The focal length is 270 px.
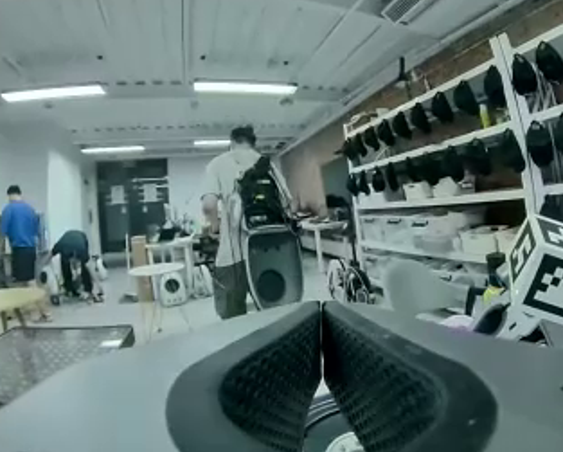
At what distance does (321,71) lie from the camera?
11.168 ft

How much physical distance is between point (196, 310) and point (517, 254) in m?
3.434

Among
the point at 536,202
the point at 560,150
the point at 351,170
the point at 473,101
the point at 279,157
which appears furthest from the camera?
the point at 279,157

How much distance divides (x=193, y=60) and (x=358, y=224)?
2.828 m

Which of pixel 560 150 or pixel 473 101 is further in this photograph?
pixel 473 101

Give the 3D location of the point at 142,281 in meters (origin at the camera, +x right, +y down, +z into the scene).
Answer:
(-1.902, 0.809, 3.667)

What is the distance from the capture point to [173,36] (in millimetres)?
2339

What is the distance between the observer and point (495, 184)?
1900 millimetres

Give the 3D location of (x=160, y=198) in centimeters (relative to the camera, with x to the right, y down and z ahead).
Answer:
(-229.2, -45.6, 502.8)

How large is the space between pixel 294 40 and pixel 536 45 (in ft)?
7.941

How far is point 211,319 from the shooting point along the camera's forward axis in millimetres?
2977

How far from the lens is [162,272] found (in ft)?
7.993

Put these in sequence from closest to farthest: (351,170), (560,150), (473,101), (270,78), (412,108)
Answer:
1. (560,150)
2. (473,101)
3. (412,108)
4. (351,170)
5. (270,78)

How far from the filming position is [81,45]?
7.126 feet

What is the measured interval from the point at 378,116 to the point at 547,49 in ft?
5.882

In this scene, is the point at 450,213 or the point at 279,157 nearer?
the point at 450,213

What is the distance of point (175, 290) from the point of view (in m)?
3.500

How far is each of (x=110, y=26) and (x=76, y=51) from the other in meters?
0.662

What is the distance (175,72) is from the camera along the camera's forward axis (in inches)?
121.43

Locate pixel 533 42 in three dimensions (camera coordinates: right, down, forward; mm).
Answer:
(1471, -1015, 950)

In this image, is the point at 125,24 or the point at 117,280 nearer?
the point at 125,24

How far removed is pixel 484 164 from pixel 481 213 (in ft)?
2.315

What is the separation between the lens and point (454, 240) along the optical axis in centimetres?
189.2
